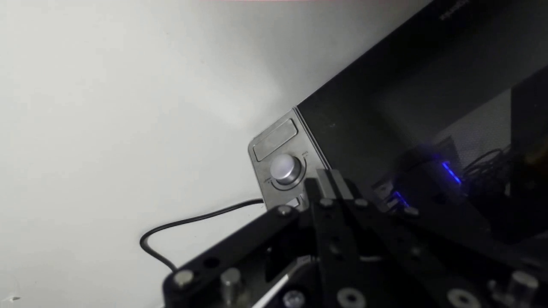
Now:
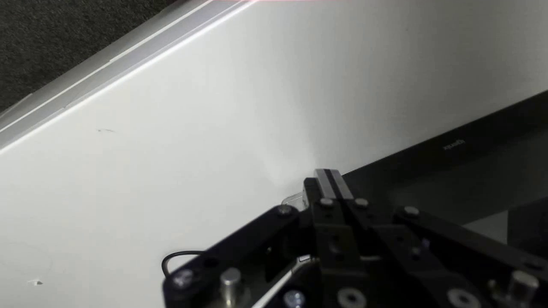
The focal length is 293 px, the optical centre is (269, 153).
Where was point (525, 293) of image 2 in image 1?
on the gripper
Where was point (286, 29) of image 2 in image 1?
out of view
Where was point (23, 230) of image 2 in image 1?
out of view
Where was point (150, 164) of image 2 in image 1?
[61, 144]
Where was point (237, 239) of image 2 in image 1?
on the gripper
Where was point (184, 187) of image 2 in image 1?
[122, 159]
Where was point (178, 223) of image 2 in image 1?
[138, 200]
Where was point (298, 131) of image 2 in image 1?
[239, 46]
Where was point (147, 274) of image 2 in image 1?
[131, 258]
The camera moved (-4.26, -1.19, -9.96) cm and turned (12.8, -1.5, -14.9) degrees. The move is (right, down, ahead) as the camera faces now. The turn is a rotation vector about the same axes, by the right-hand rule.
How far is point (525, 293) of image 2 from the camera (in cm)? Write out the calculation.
Match in image 1: it moves with the camera, so can't triangulate
Estimated depth ≈ 8.4 cm
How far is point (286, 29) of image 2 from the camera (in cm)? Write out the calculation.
Match in image 1: out of view, so can't triangulate
Estimated depth ≈ 32.5 cm
